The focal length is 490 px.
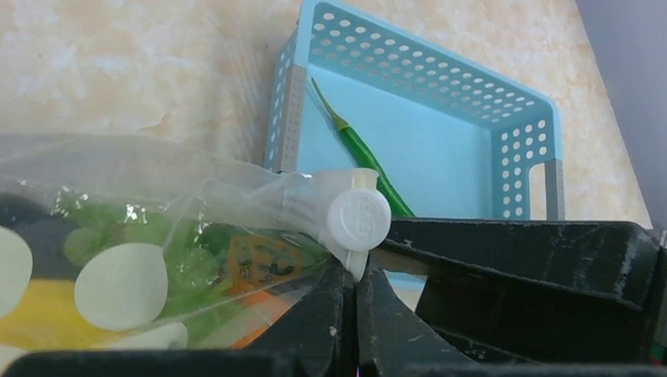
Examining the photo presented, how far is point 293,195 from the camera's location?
14.6cm

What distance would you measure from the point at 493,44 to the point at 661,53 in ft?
0.976

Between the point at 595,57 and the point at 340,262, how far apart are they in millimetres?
781

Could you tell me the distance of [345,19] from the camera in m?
0.397

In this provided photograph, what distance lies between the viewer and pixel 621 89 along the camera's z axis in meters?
0.751

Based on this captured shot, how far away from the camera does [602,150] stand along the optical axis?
675mm

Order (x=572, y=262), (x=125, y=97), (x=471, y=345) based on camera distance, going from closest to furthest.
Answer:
1. (x=572, y=262)
2. (x=471, y=345)
3. (x=125, y=97)

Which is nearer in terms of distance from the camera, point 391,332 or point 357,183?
point 391,332

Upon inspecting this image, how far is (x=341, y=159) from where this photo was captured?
1.489ft

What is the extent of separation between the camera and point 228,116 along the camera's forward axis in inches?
16.10

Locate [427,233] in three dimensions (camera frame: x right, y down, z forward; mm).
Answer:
(29, 14, 151)

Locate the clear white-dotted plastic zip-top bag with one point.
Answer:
[37,164]

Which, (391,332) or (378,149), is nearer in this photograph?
(391,332)

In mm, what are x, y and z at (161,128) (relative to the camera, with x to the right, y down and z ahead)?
(-131, -46, 380)

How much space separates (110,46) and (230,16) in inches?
4.15

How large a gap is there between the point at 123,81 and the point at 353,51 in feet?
0.629

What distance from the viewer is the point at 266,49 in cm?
44.1

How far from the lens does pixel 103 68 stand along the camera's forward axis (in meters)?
0.368
